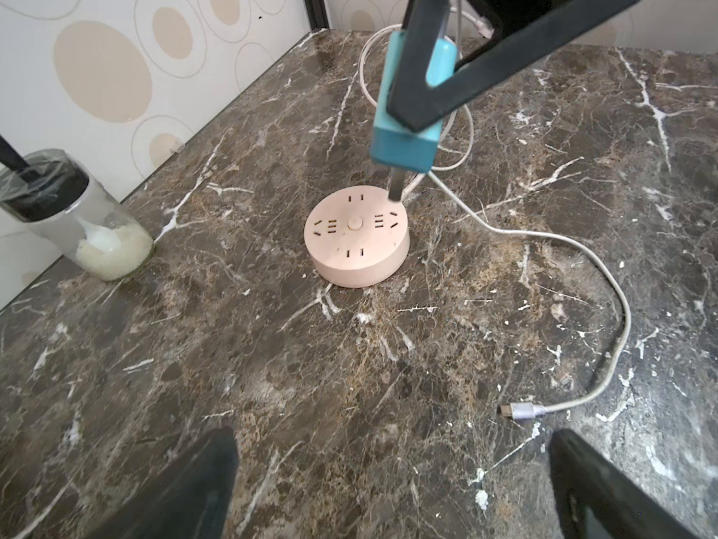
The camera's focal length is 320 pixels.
[INFO] the loose plug @ (521, 411) distance from viewpoint: 0.223 m.
[INFO] range to the round pink power strip @ (357, 236): 0.301 m.
[INFO] the surface at (667, 260) depth estimate: 0.259 m.
[INFO] the surface at (465, 147) camera depth: 0.384 m.
